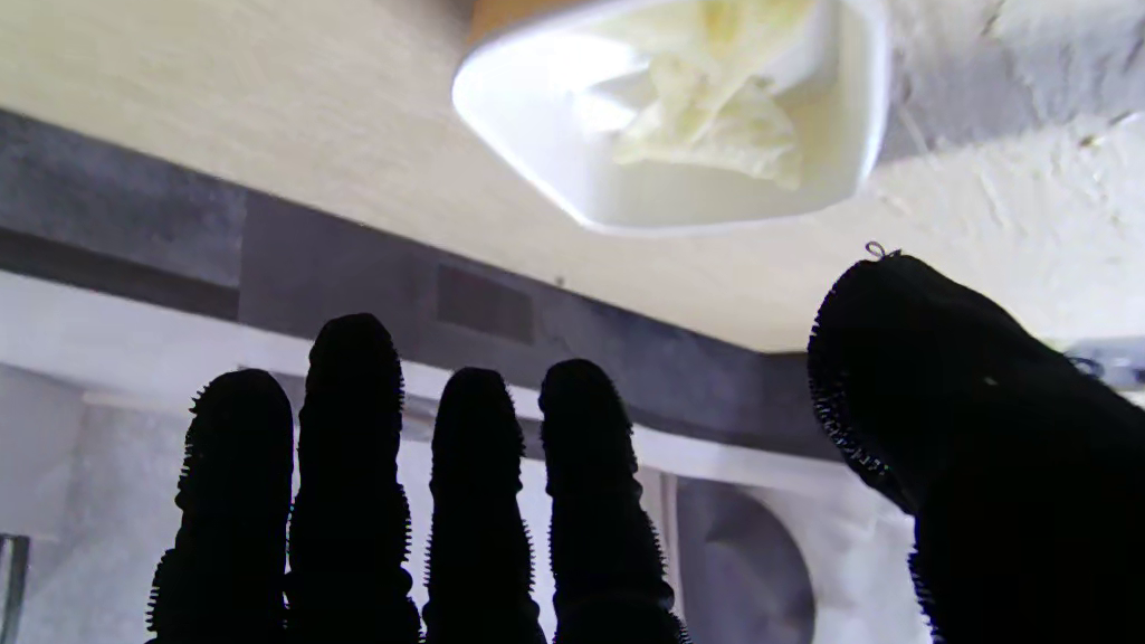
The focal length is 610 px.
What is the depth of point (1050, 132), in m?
0.283
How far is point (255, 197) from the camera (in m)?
0.423
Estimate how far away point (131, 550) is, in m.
0.345
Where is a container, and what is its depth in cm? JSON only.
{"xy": [541, 76], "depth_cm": 24.6}
